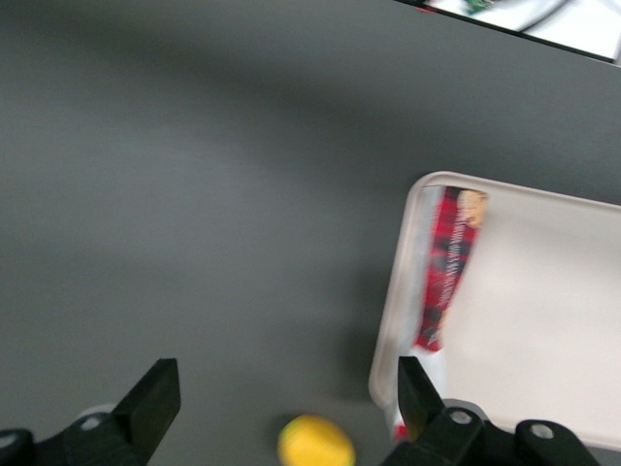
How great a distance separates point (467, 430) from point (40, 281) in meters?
0.42

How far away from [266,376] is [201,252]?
0.15 m

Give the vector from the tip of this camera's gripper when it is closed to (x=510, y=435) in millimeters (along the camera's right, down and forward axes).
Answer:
(66, 1, -61)

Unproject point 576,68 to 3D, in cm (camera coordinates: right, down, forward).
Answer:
(26.5, -17.0, 37.6)

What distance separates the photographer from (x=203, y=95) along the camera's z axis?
370 millimetres

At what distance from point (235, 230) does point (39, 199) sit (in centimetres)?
19.7

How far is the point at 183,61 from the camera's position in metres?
0.37

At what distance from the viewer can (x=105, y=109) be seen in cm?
36.7

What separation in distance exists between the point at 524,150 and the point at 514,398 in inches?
10.41

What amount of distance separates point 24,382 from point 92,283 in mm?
127

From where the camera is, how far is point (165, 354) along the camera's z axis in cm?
38.7

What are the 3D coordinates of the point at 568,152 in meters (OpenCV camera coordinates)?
(0.261, -0.087, 0.383)

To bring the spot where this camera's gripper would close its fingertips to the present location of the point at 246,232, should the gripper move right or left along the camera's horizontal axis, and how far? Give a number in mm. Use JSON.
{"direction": "left", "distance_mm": 55}

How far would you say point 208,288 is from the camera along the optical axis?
0.38 m

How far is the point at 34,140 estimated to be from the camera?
14.45 inches

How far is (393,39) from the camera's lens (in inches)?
14.58

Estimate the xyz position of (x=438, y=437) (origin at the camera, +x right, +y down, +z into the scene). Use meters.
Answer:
(0.031, 0.050, 0.094)

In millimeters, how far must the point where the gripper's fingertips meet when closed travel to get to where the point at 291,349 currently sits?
240

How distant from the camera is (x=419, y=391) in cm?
11.8

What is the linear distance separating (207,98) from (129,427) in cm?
32.7

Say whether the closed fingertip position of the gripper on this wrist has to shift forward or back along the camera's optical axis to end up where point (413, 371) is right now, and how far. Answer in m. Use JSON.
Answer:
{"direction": "back", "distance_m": 0.032}

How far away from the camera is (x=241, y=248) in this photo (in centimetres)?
38.3
